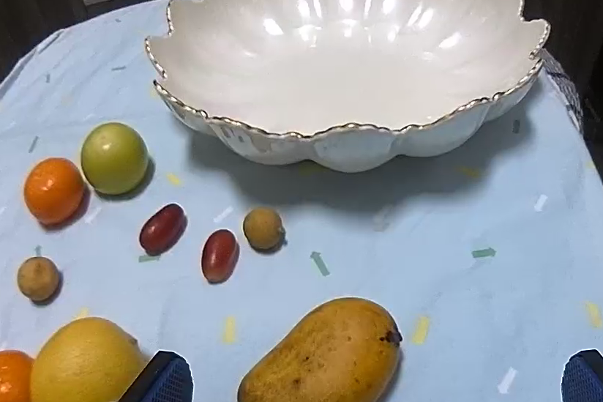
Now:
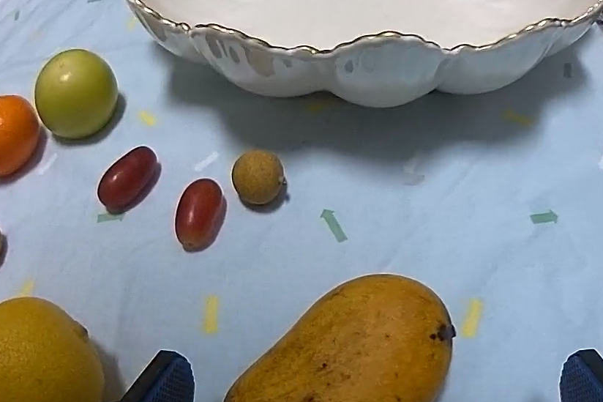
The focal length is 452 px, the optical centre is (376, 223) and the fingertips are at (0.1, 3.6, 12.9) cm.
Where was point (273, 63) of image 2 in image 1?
[270, 144]
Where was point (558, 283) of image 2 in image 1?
[492, 303]
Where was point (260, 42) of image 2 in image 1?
[259, 130]
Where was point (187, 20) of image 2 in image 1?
[205, 106]
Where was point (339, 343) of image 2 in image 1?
[317, 343]
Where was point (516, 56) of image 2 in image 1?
[454, 129]
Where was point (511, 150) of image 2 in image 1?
[461, 199]
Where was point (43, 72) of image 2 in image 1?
[87, 142]
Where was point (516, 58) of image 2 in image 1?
[455, 130]
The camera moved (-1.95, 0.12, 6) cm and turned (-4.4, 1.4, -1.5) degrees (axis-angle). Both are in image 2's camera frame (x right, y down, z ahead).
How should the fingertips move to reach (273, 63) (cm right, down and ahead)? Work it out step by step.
Same point in image 1: (270, 144)
Lens distortion: too large to triangulate
Depth by eye ≈ 15.9 cm
Right of the camera ≈ -3.9 cm
Down from the camera ≈ -6.0 cm
From the fingertips = (right, down, depth) − fingertips = (-3.9, -6.0, 15.9) − (0.1, 3.6, 12.9) = (-4.0, -9.6, 3.0) cm
Between the fingers? no
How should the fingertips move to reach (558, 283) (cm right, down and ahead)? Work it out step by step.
Same point in image 1: (492, 303)
Lens distortion: too large to triangulate
Depth by eye ≈ 17.0 cm
Right of the camera ≈ 7.3 cm
Down from the camera ≈ 2.4 cm
From the fingertips = (right, down, depth) − fingertips = (7.3, 2.4, 17.0) − (0.1, 3.6, 12.9) = (7.2, -1.2, 4.1) cm
Between the fingers? no
